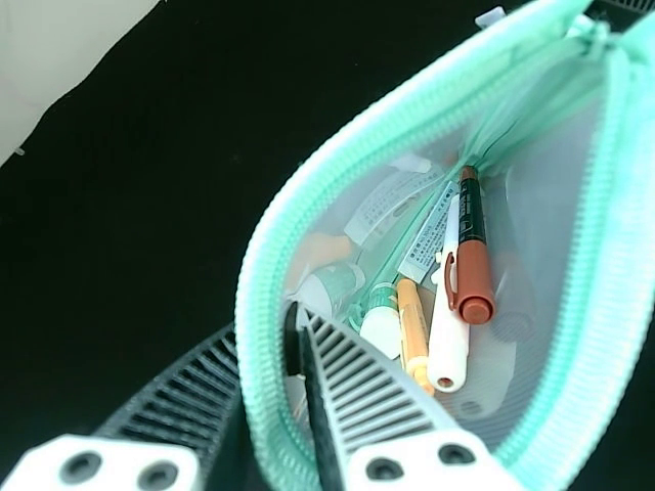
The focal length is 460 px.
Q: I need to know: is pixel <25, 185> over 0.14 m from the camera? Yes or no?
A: yes
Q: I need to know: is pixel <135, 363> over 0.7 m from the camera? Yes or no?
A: no
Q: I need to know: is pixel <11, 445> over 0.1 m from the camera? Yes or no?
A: yes
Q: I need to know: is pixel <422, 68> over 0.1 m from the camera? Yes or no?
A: yes
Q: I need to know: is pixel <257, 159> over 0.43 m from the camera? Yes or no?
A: no
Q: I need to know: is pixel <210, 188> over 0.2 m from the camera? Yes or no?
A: yes
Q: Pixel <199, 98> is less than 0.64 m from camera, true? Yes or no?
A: yes
